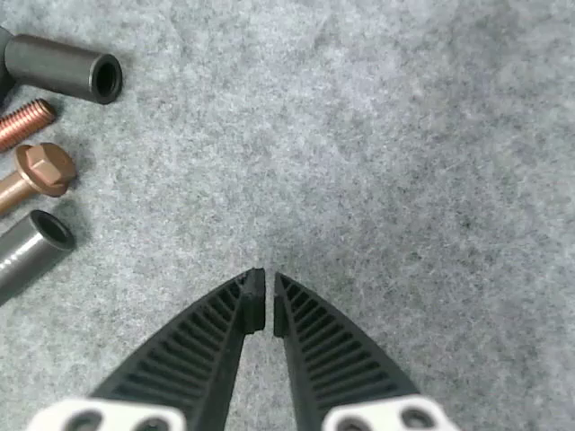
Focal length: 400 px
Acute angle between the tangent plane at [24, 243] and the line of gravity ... 88°
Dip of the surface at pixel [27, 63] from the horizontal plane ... 23°
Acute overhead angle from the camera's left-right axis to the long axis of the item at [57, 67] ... 15°
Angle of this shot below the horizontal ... 82°
